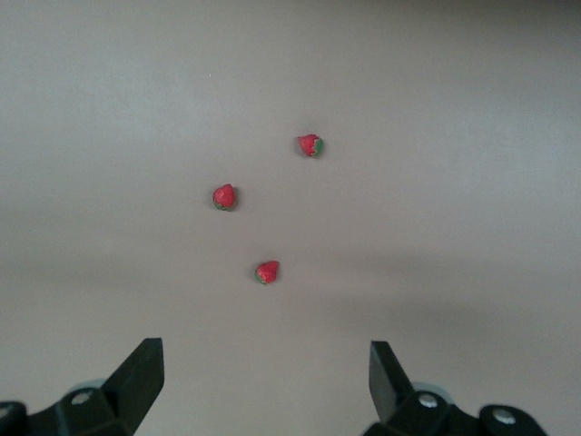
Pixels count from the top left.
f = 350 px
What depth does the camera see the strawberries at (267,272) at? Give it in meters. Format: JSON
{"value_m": 0.523}
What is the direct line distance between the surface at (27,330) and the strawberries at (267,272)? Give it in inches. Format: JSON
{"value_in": 15.8}
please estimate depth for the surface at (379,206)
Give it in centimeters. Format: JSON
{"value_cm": 53.0}
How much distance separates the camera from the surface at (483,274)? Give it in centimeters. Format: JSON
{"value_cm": 54.7}
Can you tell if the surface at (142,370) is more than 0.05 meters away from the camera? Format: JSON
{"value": true}
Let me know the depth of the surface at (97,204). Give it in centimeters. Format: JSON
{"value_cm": 52.7}
